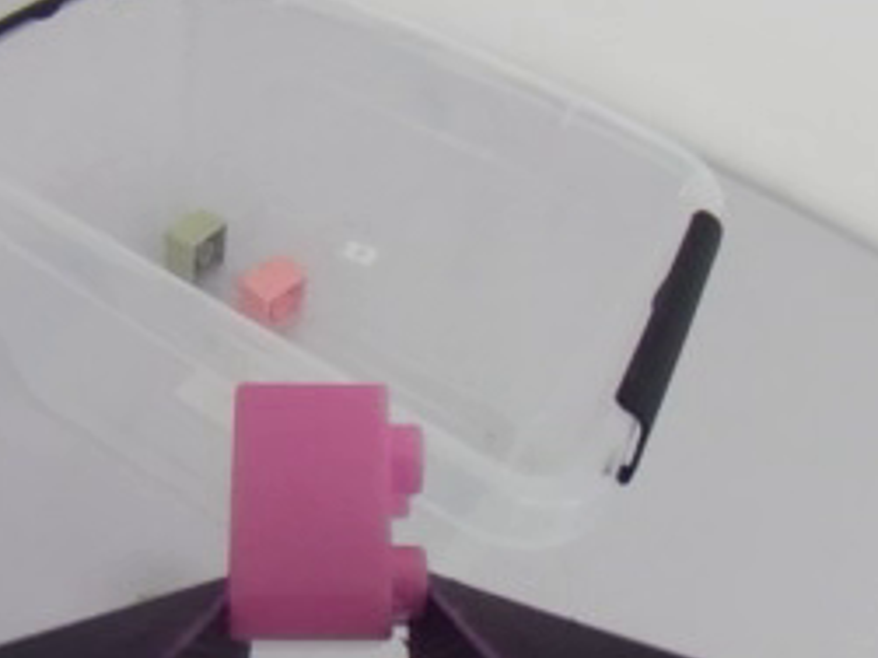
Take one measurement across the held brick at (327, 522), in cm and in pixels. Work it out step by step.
Real span ≈ 3.1 cm
Edge pixels: (327, 383), (327, 638)
Span in pixels = 638 - 383 = 255 px
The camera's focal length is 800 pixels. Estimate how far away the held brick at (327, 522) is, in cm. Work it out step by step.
Distance = focal length × real span / span in pixels = 800 × 3.1 / 255 = 9.7 cm
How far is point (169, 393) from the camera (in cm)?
27.3
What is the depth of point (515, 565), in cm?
36.5
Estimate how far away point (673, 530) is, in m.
0.386
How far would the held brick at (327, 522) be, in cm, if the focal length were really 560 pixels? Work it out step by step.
Distance = focal length × real span / span in pixels = 560 × 3.1 / 255 = 6.8 cm
